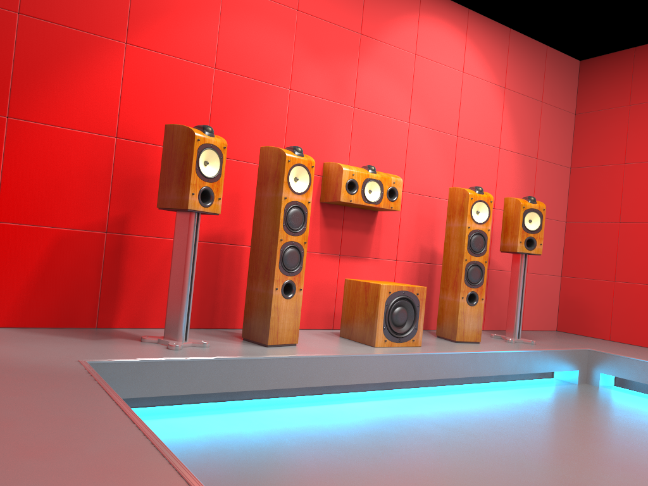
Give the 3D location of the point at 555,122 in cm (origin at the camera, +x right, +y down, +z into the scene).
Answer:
(207, -108, 501)

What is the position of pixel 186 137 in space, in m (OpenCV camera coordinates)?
(-0.64, -0.49, 2.60)

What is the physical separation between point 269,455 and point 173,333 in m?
0.88

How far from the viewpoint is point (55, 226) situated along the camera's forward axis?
2.79 m

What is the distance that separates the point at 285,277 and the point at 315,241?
2.58 feet

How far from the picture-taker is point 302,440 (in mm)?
2241

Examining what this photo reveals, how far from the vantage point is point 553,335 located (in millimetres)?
4708

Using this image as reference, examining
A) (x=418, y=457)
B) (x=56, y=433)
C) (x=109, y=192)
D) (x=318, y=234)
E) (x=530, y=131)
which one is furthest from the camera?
(x=530, y=131)

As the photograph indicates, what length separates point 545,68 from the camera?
4.91m

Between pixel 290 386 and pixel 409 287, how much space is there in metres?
1.01

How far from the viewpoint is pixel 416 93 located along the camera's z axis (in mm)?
4086

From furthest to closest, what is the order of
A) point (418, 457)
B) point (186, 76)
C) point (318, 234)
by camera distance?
point (318, 234), point (186, 76), point (418, 457)

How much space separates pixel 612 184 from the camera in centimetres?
482

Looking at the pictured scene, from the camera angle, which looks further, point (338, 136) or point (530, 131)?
point (530, 131)

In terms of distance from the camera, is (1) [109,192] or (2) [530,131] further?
(2) [530,131]

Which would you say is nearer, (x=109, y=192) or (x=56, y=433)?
(x=56, y=433)

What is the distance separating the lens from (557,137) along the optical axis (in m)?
5.04

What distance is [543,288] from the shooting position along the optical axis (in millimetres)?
4999

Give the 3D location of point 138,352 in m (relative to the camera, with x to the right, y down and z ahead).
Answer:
(-0.80, 0.47, 2.42)

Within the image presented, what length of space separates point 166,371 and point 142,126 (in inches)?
54.4

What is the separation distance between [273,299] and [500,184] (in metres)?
2.59

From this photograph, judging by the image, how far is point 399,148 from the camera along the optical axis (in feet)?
13.2

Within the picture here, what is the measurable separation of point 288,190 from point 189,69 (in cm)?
94
